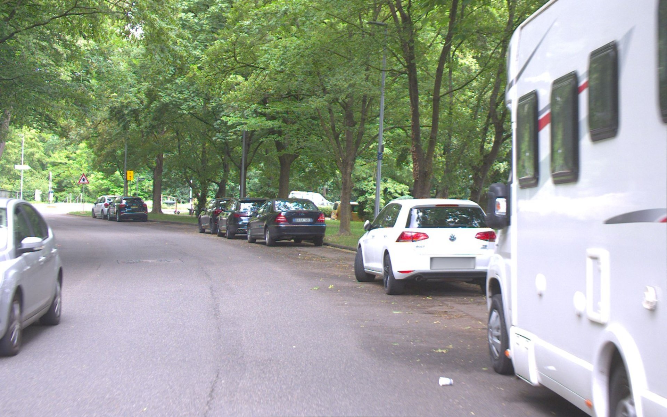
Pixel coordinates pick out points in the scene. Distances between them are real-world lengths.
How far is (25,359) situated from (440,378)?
12.6 feet

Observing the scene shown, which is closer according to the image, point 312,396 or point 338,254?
point 312,396

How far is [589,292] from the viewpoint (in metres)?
6.76

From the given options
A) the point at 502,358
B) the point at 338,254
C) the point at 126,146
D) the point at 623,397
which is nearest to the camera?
the point at 623,397

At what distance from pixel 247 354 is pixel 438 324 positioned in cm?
359

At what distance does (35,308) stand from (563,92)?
6.24 meters

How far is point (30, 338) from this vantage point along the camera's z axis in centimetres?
1133

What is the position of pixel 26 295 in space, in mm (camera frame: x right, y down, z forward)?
(-2851, 850, 11149)

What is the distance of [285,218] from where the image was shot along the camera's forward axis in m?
34.4

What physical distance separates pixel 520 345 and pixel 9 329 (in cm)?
500

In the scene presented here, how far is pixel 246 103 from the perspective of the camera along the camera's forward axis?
1598 inches

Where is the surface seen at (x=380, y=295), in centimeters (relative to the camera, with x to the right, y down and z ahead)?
(74, 138, 1808)

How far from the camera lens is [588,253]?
6.78m

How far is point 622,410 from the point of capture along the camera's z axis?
247 inches

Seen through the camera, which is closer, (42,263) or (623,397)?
(623,397)

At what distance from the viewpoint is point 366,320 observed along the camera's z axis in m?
14.4

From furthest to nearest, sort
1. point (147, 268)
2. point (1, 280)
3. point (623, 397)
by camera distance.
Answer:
1. point (147, 268)
2. point (1, 280)
3. point (623, 397)

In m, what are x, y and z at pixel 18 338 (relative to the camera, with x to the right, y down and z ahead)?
(-2.95, 1.26, 11.24)

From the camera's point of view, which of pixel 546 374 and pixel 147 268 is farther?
pixel 147 268

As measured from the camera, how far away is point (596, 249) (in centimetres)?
664

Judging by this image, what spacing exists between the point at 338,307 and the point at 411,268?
6.16 feet

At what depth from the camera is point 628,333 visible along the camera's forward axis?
19.6ft

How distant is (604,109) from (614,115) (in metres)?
0.09
